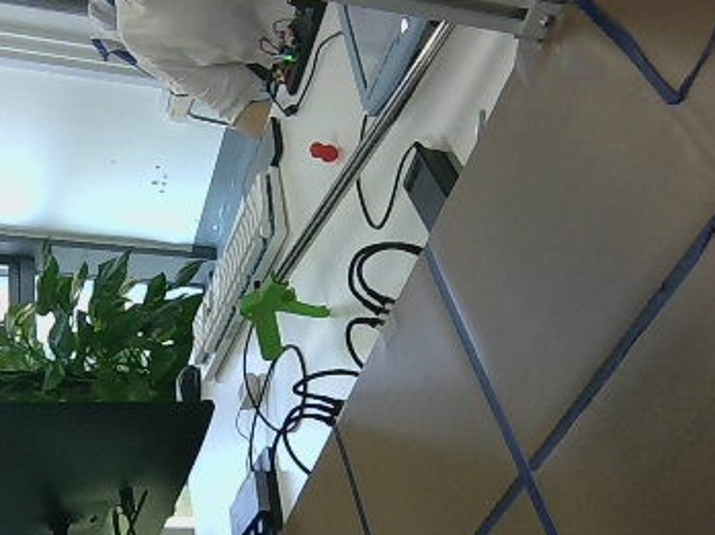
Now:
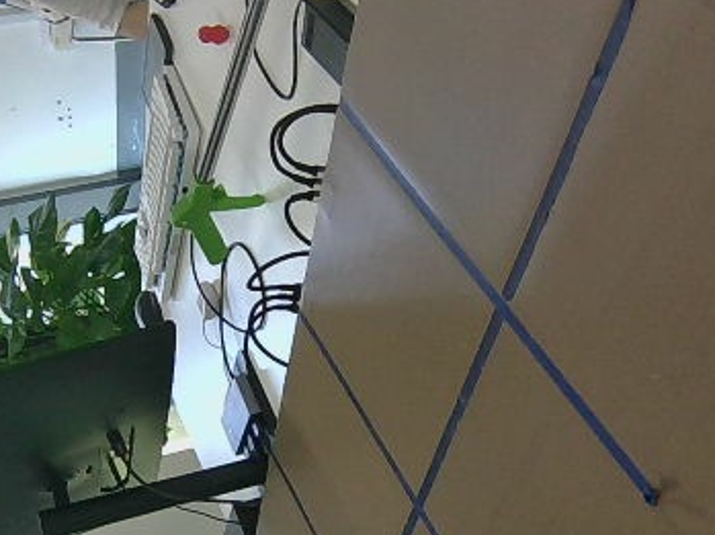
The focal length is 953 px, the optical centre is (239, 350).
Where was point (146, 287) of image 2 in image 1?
[193, 362]
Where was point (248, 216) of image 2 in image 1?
[310, 324]
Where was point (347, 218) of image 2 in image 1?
[403, 352]
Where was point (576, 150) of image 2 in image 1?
[627, 352]
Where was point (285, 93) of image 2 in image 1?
[376, 223]
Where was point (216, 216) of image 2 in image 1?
[280, 315]
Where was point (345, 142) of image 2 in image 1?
[419, 284]
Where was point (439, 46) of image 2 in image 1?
[527, 224]
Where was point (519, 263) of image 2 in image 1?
[551, 438]
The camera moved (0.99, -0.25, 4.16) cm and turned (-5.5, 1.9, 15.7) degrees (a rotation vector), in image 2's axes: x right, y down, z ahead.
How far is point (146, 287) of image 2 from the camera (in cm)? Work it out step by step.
Same point in image 1: (193, 362)
Lens distortion: small
Corrected for the turn = (193, 362) rotated by (5.5, -1.9, -15.7) degrees = (154, 288)
Shift in x = 154 - 146 = 8 px, too small to triangulate
Depth by eye ≈ 169.7 cm
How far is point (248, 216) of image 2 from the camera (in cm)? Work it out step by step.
Same point in image 1: (310, 324)
Lens distortion: small
Corrected for the turn = (310, 324) rotated by (5.5, -1.9, -15.7) degrees = (257, 219)
Shift in x = 257 - 248 = 9 px, too small to triangulate
Depth by eye ≈ 119.1 cm
